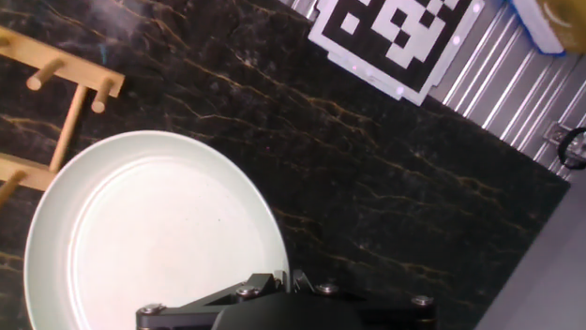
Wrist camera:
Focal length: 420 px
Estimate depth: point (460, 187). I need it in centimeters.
59.8 cm
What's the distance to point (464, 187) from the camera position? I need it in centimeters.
60.0 cm
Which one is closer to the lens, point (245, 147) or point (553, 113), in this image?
Point (245, 147)
